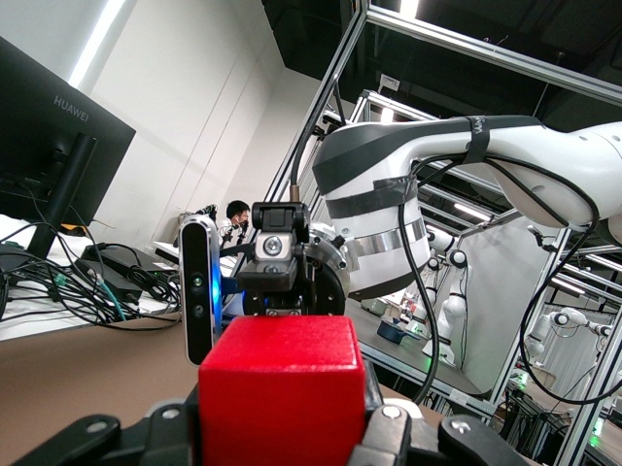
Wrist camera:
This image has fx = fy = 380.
hey which is further back, the spot at pixel (285, 285) or the red block near (282, 388)

the spot at pixel (285, 285)

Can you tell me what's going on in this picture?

A gripper holds a red block up close in a robotics lab, with white robot arms, metal frames, a monitor and tangled cables around it.

What's the 3D distance the red block near (282, 388) to the spot at pixel (119, 359)? A rough figure will do.

65 cm

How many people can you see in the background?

One

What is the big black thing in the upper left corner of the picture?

It is a computer monitor seen from behind.

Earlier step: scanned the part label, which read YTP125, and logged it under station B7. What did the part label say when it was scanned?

It read YTP125.

how far away is the spot at pixel (285, 285) from the spot at pixel (328, 186)
A rough figure will do.

30 cm

